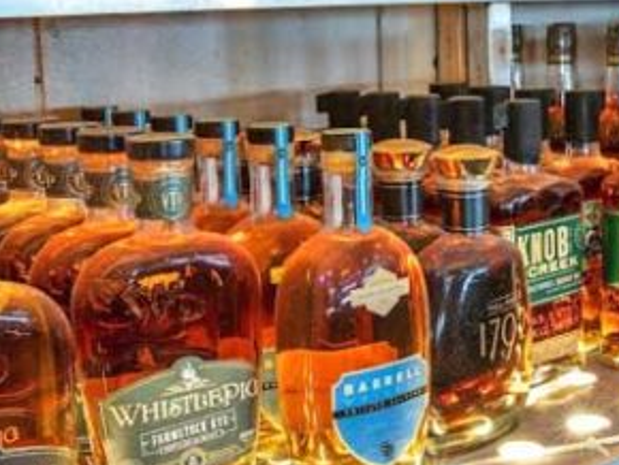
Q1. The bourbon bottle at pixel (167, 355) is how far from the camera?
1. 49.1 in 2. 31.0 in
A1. 2

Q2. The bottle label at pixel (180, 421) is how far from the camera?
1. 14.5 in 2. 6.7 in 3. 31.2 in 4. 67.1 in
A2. 3

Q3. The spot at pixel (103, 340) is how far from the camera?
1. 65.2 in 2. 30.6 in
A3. 2

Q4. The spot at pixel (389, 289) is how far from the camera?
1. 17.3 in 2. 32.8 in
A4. 2

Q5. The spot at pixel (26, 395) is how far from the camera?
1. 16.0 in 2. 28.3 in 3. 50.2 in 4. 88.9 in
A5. 2

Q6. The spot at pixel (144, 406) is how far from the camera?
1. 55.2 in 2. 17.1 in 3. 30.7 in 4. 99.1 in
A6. 3

